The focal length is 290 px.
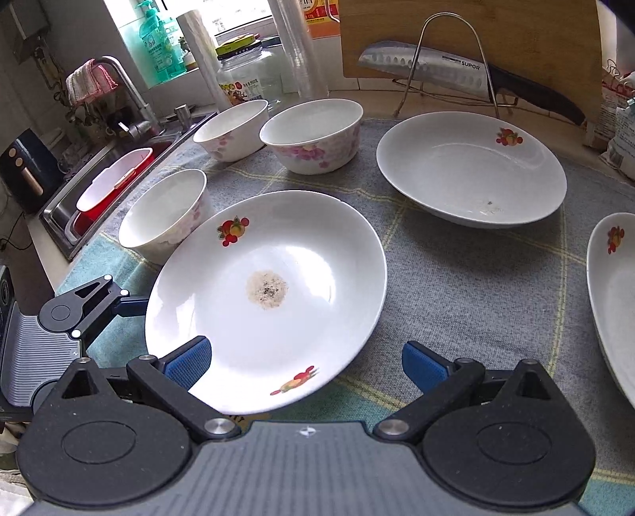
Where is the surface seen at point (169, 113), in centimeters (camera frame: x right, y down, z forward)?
(-41.5, -47.6, 72.4)

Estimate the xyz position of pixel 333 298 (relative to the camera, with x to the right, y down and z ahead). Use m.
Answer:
(0.017, 0.018, 0.199)

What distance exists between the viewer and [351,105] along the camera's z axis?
28.1cm

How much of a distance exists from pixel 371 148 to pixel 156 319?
0.901 ft

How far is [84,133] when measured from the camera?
87.3 centimetres

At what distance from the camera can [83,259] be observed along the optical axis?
13.68 inches

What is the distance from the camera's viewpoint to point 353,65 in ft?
1.07

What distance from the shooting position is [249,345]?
0.643 ft

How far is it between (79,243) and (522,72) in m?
0.68

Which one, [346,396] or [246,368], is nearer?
[346,396]

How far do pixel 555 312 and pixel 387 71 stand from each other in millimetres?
336

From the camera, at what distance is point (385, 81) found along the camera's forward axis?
1.312 ft

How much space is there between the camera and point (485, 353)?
0.501 feet

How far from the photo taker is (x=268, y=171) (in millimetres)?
332

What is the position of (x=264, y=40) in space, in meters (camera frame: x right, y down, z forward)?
(-0.081, -0.438, 0.429)

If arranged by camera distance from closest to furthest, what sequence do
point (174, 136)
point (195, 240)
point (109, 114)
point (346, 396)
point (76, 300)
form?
point (346, 396) → point (76, 300) → point (195, 240) → point (174, 136) → point (109, 114)

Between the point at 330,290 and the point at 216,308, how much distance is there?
91mm

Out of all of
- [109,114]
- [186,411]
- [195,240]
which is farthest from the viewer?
[109,114]

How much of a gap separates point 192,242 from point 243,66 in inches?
13.96

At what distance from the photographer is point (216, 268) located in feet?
0.80

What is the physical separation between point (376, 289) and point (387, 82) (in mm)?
406

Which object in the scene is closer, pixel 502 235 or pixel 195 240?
pixel 502 235

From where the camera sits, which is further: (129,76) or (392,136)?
(129,76)
